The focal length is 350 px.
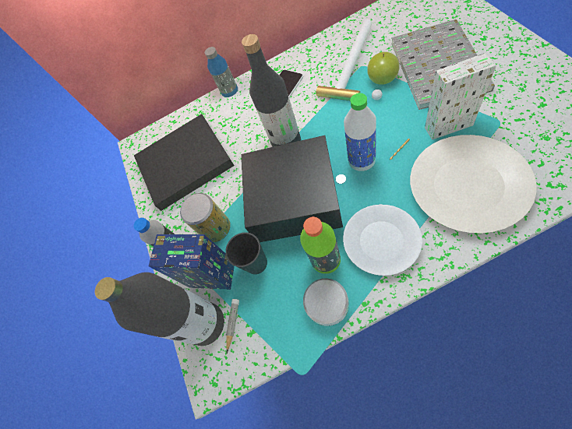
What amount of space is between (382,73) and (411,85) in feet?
0.26

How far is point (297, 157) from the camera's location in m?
0.74

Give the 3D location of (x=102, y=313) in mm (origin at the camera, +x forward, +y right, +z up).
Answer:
(1835, -973, -524)

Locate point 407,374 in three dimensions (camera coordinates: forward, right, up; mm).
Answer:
(1419, 488, -639)

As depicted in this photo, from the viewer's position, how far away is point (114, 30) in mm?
828

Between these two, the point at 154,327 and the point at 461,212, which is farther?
the point at 461,212

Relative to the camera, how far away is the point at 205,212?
2.331 feet

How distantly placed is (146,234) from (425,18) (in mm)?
921

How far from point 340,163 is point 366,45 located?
39.0cm

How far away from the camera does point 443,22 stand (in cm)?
90.9

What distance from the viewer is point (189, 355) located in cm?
70.7

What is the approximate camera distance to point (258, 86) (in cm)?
68.2

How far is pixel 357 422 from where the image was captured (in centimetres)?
138.7

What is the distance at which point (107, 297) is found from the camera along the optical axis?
0.45 metres

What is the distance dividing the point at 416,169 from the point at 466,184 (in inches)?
4.02

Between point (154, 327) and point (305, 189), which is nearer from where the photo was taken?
point (154, 327)

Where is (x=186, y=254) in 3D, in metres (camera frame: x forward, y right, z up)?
(0.618, -0.177, -0.070)

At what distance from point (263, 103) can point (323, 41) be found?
43.8 cm

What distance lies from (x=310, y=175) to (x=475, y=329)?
115.0 cm

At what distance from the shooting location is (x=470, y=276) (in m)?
1.52
